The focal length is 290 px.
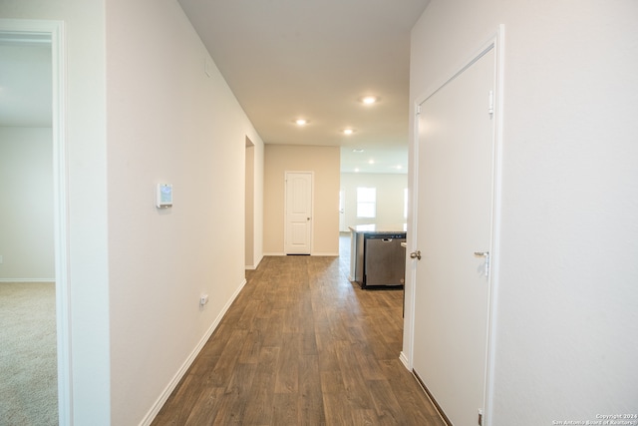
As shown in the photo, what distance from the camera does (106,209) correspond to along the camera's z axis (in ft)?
4.14

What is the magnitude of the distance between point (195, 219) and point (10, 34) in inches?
55.3

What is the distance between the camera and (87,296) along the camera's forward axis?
4.15 ft

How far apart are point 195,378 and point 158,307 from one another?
704 mm

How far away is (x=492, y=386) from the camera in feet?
4.18

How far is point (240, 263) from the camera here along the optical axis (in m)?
4.21

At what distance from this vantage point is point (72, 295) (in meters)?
1.26

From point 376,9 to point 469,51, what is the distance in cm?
87

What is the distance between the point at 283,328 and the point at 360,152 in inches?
220

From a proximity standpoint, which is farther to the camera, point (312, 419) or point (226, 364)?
point (226, 364)

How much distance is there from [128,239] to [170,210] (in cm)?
49

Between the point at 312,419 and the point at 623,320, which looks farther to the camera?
the point at 312,419

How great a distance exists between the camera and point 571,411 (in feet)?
2.94

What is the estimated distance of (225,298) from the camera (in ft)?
11.0

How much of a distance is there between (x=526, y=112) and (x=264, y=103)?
11.3ft

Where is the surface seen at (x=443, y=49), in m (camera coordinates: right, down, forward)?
(0.75, -0.99, 1.77)

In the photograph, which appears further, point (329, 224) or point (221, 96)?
point (329, 224)

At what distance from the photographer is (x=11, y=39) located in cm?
127

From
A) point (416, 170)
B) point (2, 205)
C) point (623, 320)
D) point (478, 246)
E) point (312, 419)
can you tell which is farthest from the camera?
point (2, 205)

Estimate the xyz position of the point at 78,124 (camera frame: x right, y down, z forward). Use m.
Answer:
(-1.03, -0.38, 1.24)

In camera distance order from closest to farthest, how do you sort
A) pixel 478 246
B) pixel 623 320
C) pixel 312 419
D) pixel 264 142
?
1. pixel 623 320
2. pixel 478 246
3. pixel 312 419
4. pixel 264 142

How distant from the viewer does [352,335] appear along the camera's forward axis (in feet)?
9.22

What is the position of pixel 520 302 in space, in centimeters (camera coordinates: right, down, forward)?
(77, 34, 112)
